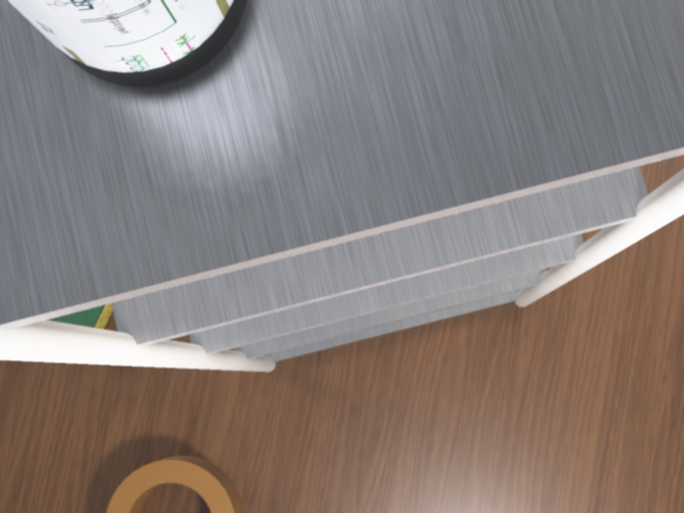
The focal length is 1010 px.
<question>What's the distance to the point at (128, 494) from the camera position? No need to be exact. Spell it out.</question>
<answer>eighty-seven centimetres</answer>
<question>What's the distance to the point at (68, 67) from the camera position? No need to be exact. Spell it out.</question>
<answer>thirty centimetres</answer>
<question>What's the distance to the point at (238, 505) from the camera position? No need to be exact. Spell it out.</question>
<answer>eighty-nine centimetres</answer>
<question>What's the distance to the point at (104, 68) from the camera position? No need to be exact. Spell it out.</question>
<answer>twenty-eight centimetres</answer>
<question>What's the distance to the point at (145, 488) from the camera position? No need to be exact. Spell it out.</question>
<answer>eighty-seven centimetres</answer>
<question>What's the distance to the point at (242, 131) from the camera position? No need to be exact. Spell it out.</question>
<answer>twenty-nine centimetres</answer>
<question>What distance is the point at (202, 468) from the camera at? No need to be exact. Spell it out.</question>
<answer>eighty-seven centimetres</answer>
<question>How long would a straight line from the point at (145, 488) to the point at (238, 505) be? No need to be exact. Spell it out.</question>
<answer>eight centimetres</answer>
